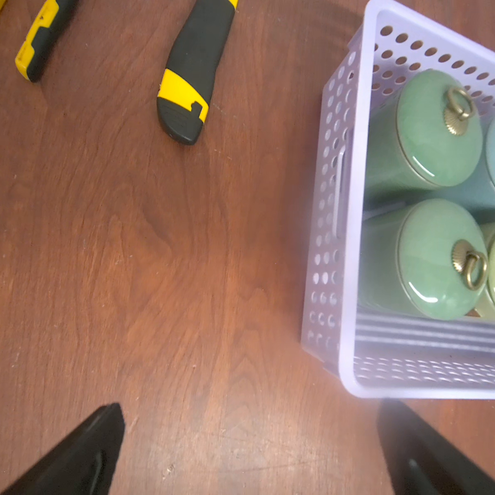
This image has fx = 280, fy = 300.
Query: Is the black-and-yellow utility knife at column 197, row 50 on the gripper's right or left side?
Result: left
Query: Tell me the up/down offset of the black-and-yellow utility knife at column 197, row 50 relative to the end effector's line of sight in the wrist image.
Result: 4.8 inches up
Query: What depth would a depth sensor at the camera report for the black-and-yellow utility knife at column 197, row 50?
Result: 8.6 inches
